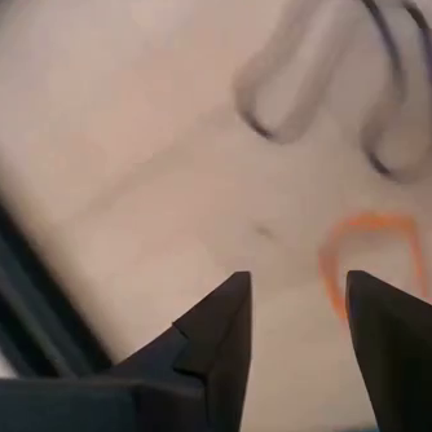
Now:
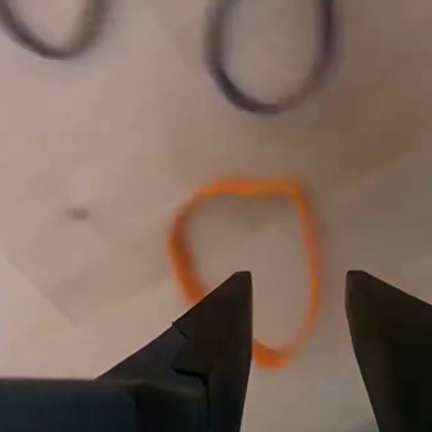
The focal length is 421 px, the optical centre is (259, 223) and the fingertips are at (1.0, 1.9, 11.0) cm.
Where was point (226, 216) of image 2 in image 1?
[362, 240]
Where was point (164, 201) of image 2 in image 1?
[321, 227]
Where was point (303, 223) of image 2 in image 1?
[413, 247]
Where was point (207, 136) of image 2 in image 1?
[355, 188]
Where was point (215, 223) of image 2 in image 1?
[354, 244]
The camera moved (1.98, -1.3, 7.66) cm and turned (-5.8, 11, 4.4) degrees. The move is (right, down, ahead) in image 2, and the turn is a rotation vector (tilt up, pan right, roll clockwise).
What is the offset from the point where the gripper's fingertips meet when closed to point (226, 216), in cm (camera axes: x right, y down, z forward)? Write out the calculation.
Same point in image 1: (362, 240)
Lens distortion: small
With the camera's turn undone = (362, 240) rotated by (5.8, -11, -4.4) degrees = (279, 193)
Disparity in x = 279 - 226 = 53 px
Pixels from centre = 279 - 259 = 20 px
Depth = (focal length * move right - pixels from centre * move ahead) / disparity = (421 * 1.98 - 20 * 7.66) / 53 = (833.58 - 153.2) / 53 = 680.38 / 53 = 12.8 cm
Right of the camera = (x - centre x) * depth / focal length = (226 - 259) * 12.8 / 421 = -1.0 cm
Down from the camera = (y - centre y) * depth / focal length = (216 - 223) * 12.8 / 421 = -0.2 cm
From the fingertips = (right, down, depth) - fingertips = (-1.0, -0.2, 12.8) - (1.0, 1.9, 11.0) = (-2.0, -2.1, 1.8) cm
Would the fingertips close on that exact spot? no
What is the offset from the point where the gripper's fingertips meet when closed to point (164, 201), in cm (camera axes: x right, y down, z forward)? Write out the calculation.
Same point in image 1: (321, 227)
Lens distortion: small
With the camera's turn undone = (321, 227) rotated by (5.8, -11, -4.4) degrees = (238, 183)
Disparity in x = 238 - 164 = 74 px
Pixels from centre = 238 - 259 = -21 px
Depth = (focal length * move right - pixels from centre * move ahead) / disparity = (421 * 1.98 - (-21) * 7.66) / 74 = (833.58 - (-160.86)) / 74 = 994.44 / 74 = 13.4 cm
Right of the camera = (x - centre x) * depth / focal length = (164 - 259) * 13.4 / 421 = -3.0 cm
Down from the camera = (y - centre y) * depth / focal length = (201 - 223) * 13.4 / 421 = -0.7 cm
From the fingertips = (right, down, depth) - fingertips = (-3.0, -0.7, 13.4) - (1.0, 1.9, 11.0) = (-4.0, -2.6, 2.4) cm
Would the fingertips close on that exact spot? no
